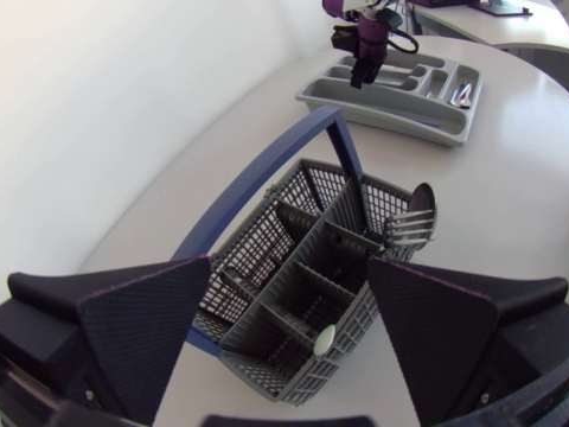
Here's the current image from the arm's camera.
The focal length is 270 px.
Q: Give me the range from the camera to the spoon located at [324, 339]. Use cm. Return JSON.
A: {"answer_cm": 17.8}
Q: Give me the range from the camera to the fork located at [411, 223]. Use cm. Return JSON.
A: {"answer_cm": 16.8}
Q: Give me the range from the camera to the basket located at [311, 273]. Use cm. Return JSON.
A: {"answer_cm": 24.4}
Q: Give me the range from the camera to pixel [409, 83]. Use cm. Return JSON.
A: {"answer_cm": 47.0}
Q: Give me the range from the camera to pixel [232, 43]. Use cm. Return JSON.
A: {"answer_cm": 66.9}
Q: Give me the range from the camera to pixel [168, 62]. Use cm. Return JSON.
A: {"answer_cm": 56.7}
